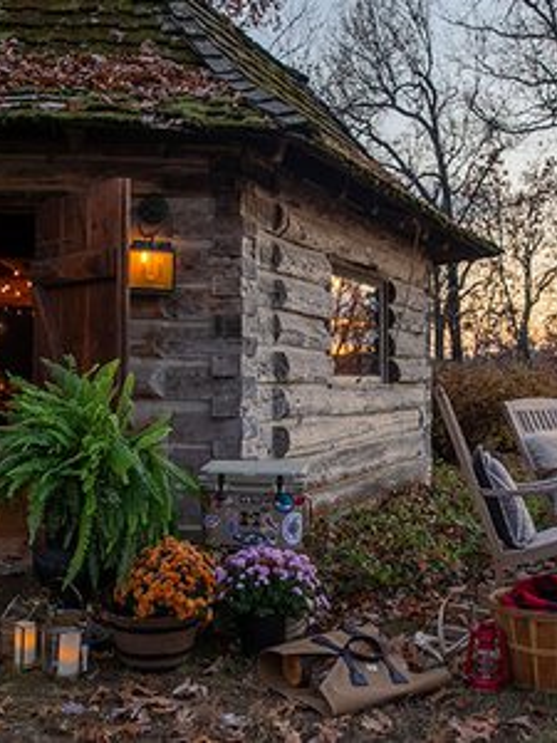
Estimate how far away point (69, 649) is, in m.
4.254
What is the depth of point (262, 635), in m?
4.533
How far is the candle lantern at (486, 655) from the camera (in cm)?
413.7
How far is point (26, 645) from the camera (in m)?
4.312
